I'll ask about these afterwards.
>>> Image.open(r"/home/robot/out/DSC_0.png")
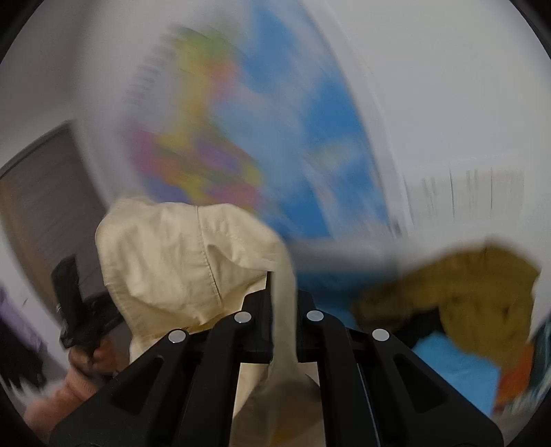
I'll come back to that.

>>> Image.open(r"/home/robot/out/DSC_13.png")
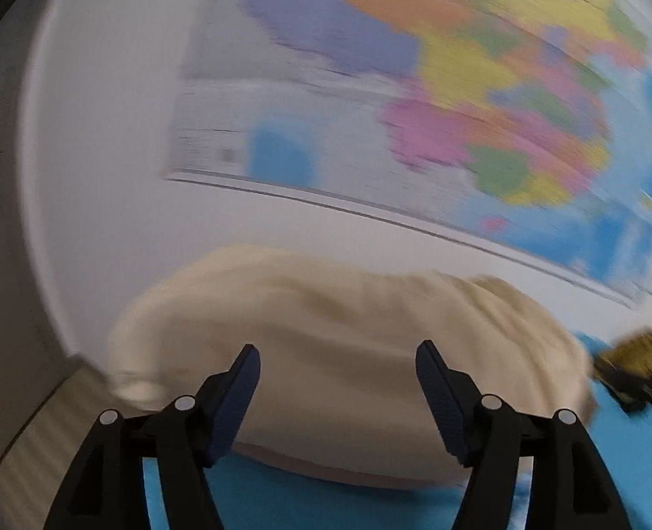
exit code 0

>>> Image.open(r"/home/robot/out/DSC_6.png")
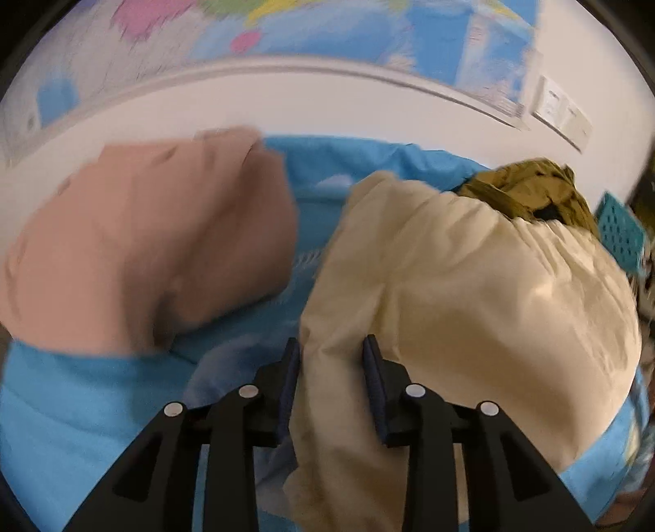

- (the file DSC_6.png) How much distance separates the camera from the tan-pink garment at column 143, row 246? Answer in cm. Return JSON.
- {"answer_cm": 11.8}
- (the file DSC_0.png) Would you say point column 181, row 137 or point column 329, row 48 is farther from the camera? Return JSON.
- {"answer": "point column 181, row 137"}
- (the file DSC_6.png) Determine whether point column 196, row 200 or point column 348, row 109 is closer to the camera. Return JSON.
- {"answer": "point column 196, row 200"}
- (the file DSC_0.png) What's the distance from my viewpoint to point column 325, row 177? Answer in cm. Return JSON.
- {"answer_cm": 36.9}
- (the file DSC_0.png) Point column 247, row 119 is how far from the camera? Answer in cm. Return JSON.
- {"answer_cm": 37.5}
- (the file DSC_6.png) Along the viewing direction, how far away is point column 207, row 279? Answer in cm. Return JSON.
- {"answer_cm": 13.4}
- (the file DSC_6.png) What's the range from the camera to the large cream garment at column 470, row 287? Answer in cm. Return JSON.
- {"answer_cm": 13.6}
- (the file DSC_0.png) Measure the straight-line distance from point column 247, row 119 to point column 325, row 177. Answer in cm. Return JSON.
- {"answer_cm": 18.7}
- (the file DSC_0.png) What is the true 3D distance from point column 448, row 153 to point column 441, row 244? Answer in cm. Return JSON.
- {"answer_cm": 17.2}
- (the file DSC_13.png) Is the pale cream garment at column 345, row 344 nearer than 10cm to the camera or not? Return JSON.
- {"answer": false}
